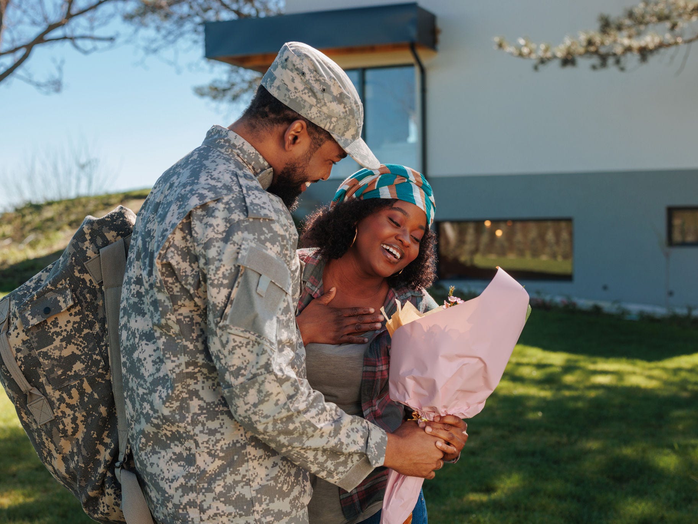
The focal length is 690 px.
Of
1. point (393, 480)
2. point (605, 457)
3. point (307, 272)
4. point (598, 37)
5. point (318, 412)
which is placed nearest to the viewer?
point (318, 412)

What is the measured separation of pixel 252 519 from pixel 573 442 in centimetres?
429

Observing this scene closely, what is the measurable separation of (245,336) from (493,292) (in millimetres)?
834

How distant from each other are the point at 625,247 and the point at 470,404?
11532 millimetres

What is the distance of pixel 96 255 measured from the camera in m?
1.92

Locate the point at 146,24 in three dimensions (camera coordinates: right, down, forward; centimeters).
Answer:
(-501, -587, 1702)

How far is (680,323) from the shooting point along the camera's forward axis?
1126 centimetres

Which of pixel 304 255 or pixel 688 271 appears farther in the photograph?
pixel 688 271

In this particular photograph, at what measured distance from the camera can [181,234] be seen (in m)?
1.62

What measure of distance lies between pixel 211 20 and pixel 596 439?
15276 mm

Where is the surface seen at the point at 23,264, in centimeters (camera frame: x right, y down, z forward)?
(-636, 6, 1346)

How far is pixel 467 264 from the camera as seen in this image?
14.0 metres

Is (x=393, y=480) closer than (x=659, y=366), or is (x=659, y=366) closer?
(x=393, y=480)

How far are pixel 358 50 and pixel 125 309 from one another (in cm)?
1257

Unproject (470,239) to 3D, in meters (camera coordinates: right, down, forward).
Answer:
(2.47, -0.45, 13.97)

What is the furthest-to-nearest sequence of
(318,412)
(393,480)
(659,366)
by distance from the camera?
1. (659,366)
2. (393,480)
3. (318,412)

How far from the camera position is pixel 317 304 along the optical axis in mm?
2474

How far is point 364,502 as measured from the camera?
236cm

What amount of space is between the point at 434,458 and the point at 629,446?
3.85m

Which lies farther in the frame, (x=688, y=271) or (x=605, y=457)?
(x=688, y=271)

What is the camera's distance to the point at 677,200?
487 inches

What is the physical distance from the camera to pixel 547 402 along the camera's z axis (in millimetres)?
6592

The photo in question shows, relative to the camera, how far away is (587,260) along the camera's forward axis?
12.9 metres
